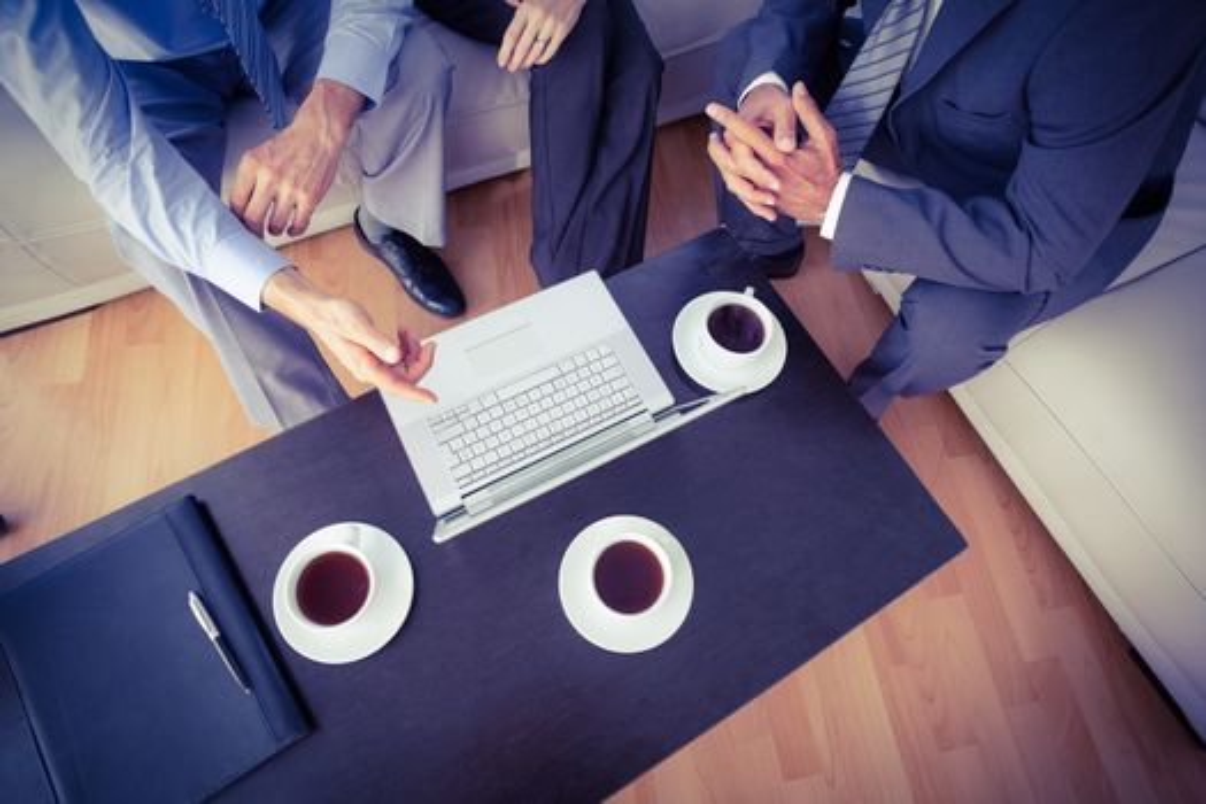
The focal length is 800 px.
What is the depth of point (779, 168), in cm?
112.1
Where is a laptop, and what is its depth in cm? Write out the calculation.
Pixel: (531, 405)
Edge pixels: (412, 465), (642, 350)
Span in the image = √((642 - 412)² + (465 - 350)²) = 257 px
Physical span ≈ 33.2 cm
Distance = focal length × physical span / span in the image = 800 × 33.2 / 257 = 103.3 cm
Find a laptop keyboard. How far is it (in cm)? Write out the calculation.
Pixel: (534, 416)
Edge pixels: (444, 455), (625, 375)
Span in the image = √((625 - 444)² + (455 - 375)²) = 198 px
Physical span ≈ 25.4 cm
Distance = focal length × physical span / span in the image = 800 × 25.4 / 198 = 102.6 cm
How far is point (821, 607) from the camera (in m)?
0.945
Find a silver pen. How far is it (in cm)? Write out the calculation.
Pixel: (217, 639)
Edge pixels: (189, 591), (249, 692)
Span in the image = √((249 - 189)² + (692 - 591)²) = 117 px
Physical span ≈ 12.8 cm
Distance = focal length × physical span / span in the image = 800 × 12.8 / 117 = 87.5 cm
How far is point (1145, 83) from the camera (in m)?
0.928
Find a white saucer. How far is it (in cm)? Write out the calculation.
Pixel: (375, 612)
Edge pixels: (302, 653), (396, 543)
Span in the image = √((396 - 302)² + (653 - 543)²) = 145 px
Physical span ≈ 16.6 cm
Distance = focal length × physical span / span in the image = 800 × 16.6 / 145 = 91.6 cm
